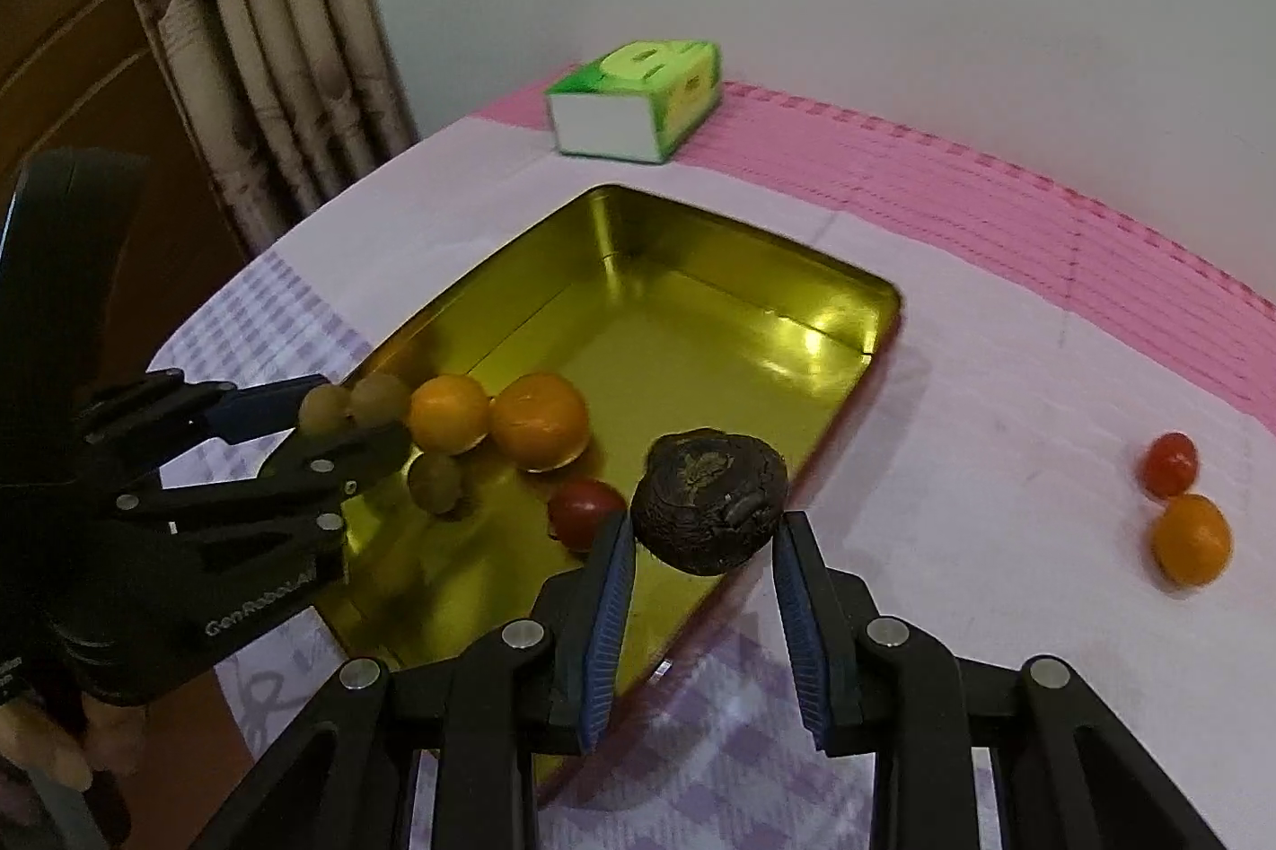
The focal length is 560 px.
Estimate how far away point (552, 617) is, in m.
0.08
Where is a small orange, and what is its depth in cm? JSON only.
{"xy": [448, 415], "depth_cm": 21.5}
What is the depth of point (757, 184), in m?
0.36
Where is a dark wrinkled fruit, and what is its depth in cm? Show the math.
Pixel: (708, 504)
Endpoints: (685, 570), (731, 434)
Size in the image = √((731 − 685)² + (570 − 434)²) = 144 px
Real size ≈ 3.1 cm
Depth = focal length × real size / size in the image = 560 × 3.1 / 144 = 12.1 cm
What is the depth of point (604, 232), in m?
0.30
